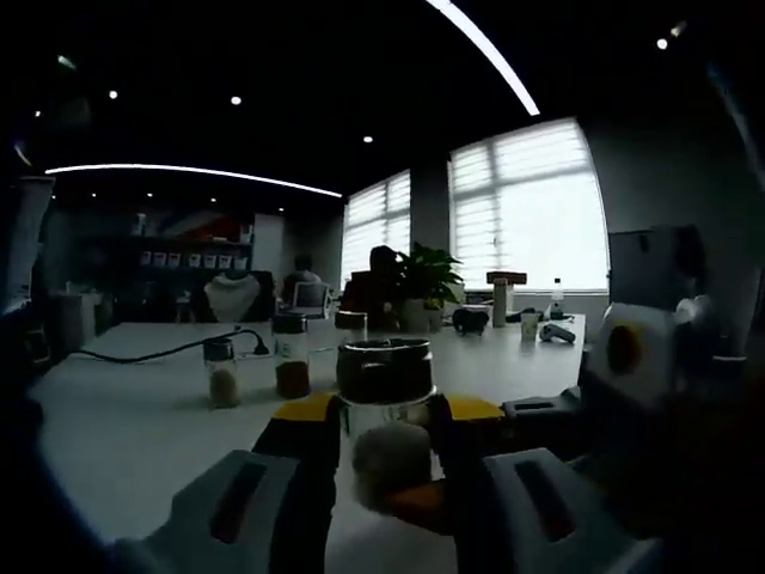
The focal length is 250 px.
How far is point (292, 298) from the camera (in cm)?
264.5
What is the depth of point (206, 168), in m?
2.563
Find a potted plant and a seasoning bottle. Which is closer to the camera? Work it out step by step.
Potted plant: at (426, 269), depth ≈ 98.8 cm
Seasoning bottle: at (291, 328), depth ≈ 32.7 cm
Compare the depths: 32.7 < 98.8
Closer to the camera: seasoning bottle
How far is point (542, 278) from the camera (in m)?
2.045
